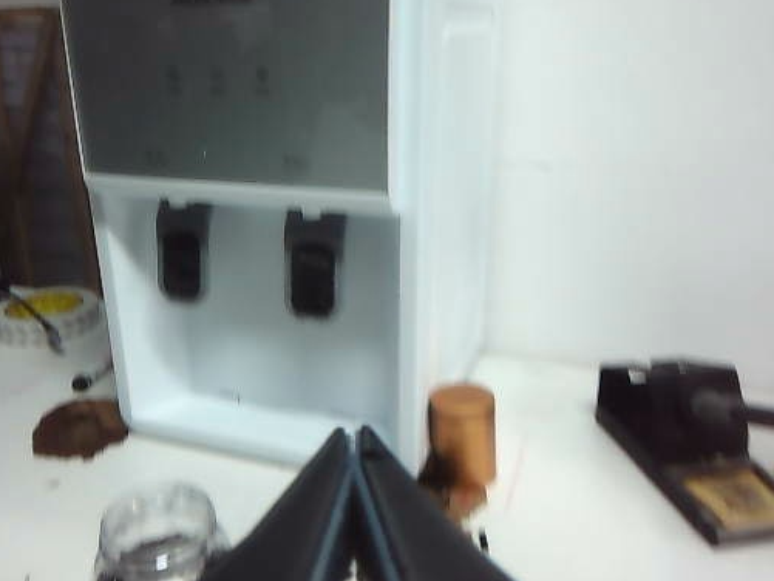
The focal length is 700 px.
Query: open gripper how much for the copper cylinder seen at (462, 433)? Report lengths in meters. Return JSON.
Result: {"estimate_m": 0.045}
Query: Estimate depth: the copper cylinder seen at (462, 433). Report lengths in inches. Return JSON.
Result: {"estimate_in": 19.3}
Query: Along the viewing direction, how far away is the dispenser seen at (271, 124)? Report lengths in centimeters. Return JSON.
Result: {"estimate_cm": 43.2}
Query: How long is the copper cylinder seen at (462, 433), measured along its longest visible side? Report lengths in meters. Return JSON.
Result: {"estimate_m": 0.071}
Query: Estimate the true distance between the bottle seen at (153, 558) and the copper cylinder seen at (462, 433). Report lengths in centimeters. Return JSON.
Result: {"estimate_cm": 26.8}
